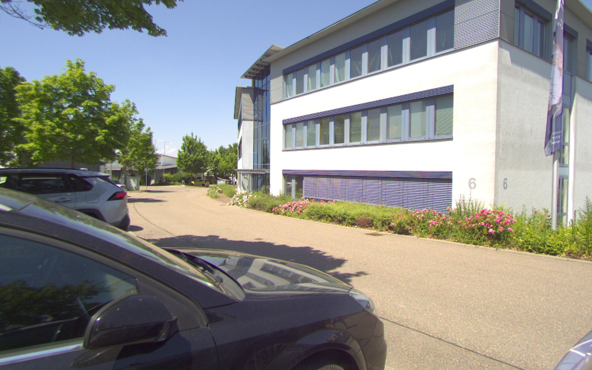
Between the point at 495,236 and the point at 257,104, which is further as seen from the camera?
the point at 257,104

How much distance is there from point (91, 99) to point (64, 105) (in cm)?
178

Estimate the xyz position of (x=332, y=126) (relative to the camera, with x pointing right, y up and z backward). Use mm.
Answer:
(2044, 3148, -19297)

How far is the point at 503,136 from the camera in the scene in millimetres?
12101

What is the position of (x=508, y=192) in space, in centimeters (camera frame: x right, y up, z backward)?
(767, -25, -1247)

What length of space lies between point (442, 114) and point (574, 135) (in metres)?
7.73

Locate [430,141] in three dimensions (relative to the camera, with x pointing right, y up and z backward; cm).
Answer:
(547, 170, -1408)

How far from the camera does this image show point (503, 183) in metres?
12.2

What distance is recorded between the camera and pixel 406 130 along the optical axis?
50.0 ft

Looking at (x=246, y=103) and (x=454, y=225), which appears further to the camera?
(x=246, y=103)

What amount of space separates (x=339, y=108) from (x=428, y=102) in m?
5.35

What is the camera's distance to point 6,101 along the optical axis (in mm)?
23910

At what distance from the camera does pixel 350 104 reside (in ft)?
58.4

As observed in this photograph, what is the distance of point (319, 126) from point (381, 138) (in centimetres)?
488

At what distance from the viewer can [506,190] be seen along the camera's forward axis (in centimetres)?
1236

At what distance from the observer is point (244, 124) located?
105 ft

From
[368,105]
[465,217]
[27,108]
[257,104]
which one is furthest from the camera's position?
[257,104]

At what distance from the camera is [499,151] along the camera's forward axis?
39.3 ft

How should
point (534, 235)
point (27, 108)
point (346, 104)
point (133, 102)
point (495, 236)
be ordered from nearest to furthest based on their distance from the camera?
point (534, 235), point (495, 236), point (346, 104), point (27, 108), point (133, 102)

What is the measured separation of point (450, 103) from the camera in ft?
44.4

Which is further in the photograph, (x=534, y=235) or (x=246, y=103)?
(x=246, y=103)

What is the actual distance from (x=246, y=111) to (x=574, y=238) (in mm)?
27628

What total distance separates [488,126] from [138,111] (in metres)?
36.9
